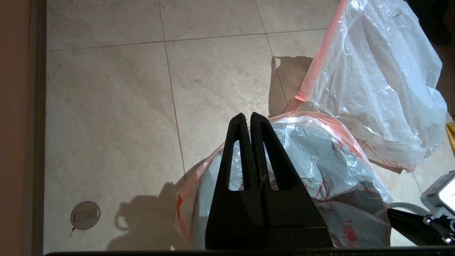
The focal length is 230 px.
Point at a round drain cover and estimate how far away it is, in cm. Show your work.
Position in the image: (85, 215)
Edges: (81, 202), (88, 229)
Span in the image = √((88 − 81)² + (229 − 202)²) = 28 px
Physical span ≈ 6.0 cm
Distance from the camera = focal length × physical span ÷ span in the image = 230 × 6.0 ÷ 28 = 49.3 cm
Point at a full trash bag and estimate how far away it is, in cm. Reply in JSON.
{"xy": [373, 81], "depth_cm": 44.4}
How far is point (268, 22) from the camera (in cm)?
76.3
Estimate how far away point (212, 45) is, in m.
0.703
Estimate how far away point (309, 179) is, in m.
0.332
